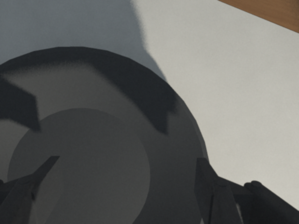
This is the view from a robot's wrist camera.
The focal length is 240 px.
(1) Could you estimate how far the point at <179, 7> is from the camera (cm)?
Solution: 18.0 cm.
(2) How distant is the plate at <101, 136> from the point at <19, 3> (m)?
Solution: 0.111 m.
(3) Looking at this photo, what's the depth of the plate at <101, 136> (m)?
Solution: 0.166 m.
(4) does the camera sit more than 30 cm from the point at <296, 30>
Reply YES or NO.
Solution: NO.
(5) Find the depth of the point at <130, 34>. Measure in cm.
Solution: 17.5 cm.
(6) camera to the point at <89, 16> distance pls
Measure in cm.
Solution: 17.3 cm.
